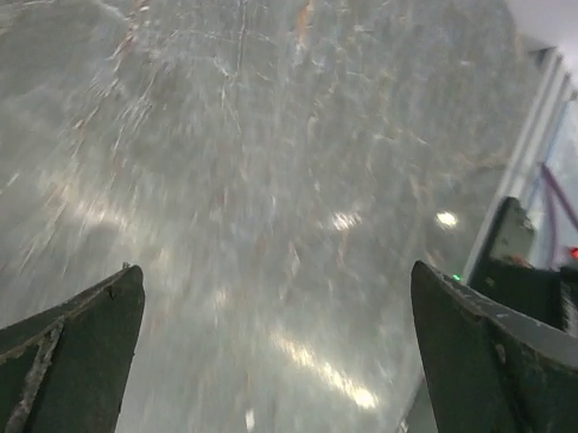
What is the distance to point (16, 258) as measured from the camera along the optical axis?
20.7cm

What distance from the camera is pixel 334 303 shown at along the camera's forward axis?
333 mm

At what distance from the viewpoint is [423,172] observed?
1.293 feet

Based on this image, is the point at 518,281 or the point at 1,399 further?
the point at 518,281

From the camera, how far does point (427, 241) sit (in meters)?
0.401

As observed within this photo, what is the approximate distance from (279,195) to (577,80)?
1.591 ft

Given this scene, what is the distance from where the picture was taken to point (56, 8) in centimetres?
21.4

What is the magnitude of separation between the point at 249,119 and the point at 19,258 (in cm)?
14.6

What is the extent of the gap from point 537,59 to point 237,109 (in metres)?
0.447

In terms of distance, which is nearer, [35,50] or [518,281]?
[35,50]

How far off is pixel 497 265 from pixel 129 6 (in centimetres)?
38.7

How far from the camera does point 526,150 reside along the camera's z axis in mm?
510

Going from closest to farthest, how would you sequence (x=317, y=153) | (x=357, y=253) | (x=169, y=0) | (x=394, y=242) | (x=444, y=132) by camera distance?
(x=169, y=0)
(x=317, y=153)
(x=357, y=253)
(x=394, y=242)
(x=444, y=132)

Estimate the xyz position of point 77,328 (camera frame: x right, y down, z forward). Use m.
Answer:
(-0.046, 0.024, 0.101)

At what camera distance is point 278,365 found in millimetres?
303

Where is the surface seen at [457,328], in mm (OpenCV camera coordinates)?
(39, 26, 109)

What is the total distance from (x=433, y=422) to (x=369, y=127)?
266 millimetres

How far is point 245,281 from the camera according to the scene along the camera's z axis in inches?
11.22

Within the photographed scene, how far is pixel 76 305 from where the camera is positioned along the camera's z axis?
10.9 cm

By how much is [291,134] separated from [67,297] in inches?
6.48

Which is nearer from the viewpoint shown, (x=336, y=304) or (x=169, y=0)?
(x=169, y=0)

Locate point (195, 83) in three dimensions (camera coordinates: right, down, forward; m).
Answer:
(-0.053, -0.074, 0.260)

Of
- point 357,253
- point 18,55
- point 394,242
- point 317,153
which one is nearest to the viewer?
point 18,55
